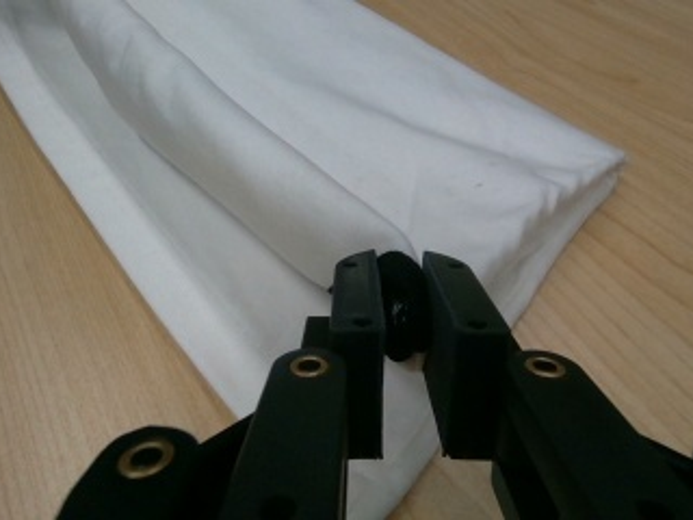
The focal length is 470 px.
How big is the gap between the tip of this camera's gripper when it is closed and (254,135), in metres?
0.07

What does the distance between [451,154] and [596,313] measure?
0.251ft

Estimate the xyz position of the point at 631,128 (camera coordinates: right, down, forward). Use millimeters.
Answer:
(138, -63, 224)

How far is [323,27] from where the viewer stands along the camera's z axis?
0.818ft

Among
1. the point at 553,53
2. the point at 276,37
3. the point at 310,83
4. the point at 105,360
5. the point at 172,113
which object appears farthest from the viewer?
the point at 553,53

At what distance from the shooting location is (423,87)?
215 millimetres

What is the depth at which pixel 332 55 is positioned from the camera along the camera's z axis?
0.23 m

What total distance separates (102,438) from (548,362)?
124 millimetres

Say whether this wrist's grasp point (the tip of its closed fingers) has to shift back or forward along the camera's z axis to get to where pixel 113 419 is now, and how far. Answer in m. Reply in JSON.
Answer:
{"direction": "forward", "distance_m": 0.026}

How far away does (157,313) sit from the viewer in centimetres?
16.1

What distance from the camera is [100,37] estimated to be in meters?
0.21

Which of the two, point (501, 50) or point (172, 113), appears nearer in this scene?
point (172, 113)

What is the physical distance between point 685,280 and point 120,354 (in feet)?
0.65

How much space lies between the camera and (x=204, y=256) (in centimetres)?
16.9

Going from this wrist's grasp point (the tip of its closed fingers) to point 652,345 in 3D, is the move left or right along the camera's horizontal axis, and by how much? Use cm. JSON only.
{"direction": "right", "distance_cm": 9.0}

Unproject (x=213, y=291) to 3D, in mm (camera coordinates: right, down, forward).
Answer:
(-45, 11, 162)

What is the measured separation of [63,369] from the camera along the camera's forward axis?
148 millimetres

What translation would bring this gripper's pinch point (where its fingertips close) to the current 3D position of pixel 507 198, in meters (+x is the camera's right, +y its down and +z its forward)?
(0.045, -0.028, 0.050)

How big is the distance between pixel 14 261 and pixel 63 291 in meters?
0.03

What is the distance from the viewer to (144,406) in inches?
5.54

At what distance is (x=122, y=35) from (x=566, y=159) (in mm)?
192

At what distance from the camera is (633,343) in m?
0.15

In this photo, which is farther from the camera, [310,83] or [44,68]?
[44,68]

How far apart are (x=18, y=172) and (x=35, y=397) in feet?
0.37

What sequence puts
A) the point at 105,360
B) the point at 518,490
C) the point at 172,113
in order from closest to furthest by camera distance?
the point at 518,490
the point at 105,360
the point at 172,113

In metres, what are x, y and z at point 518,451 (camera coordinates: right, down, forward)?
(0.025, 0.027, 0.067)

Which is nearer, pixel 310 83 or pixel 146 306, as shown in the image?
pixel 146 306
